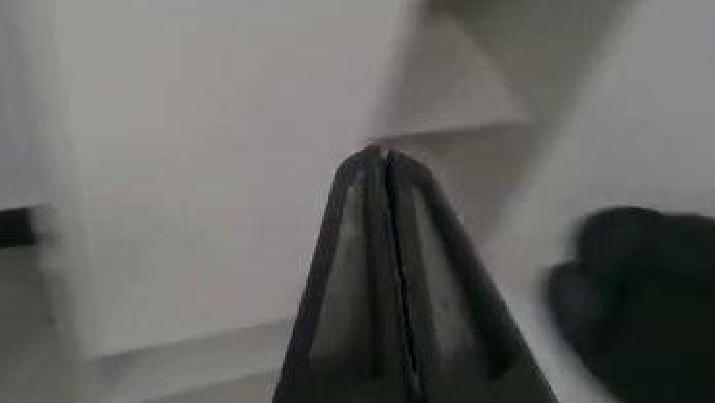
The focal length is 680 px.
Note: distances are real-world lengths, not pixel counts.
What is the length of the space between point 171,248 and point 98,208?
5.6 cm

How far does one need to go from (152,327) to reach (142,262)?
0.211 ft

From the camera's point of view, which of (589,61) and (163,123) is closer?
(163,123)

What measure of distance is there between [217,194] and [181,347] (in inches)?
5.49

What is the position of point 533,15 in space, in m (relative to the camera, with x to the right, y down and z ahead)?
(0.122, -0.129, 0.481)

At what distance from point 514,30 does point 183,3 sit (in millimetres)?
281

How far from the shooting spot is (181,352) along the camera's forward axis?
0.467 m

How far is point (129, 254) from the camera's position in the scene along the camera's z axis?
0.377m

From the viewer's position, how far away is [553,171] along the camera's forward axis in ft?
1.679

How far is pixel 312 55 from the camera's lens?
0.347 meters

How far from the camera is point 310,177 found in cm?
40.5

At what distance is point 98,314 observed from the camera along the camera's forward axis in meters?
0.402

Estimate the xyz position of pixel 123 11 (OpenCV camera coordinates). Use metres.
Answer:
(-0.099, -0.080, 0.286)

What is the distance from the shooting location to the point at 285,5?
1.061ft

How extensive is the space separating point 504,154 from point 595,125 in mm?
73

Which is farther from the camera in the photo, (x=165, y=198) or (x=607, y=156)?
(x=607, y=156)

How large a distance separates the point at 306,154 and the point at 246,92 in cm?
6.1

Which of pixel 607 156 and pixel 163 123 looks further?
pixel 607 156

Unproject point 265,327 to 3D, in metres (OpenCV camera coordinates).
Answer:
(-0.065, 0.089, 0.483)

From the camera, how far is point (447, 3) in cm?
57.7

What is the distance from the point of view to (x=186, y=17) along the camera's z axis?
0.988ft
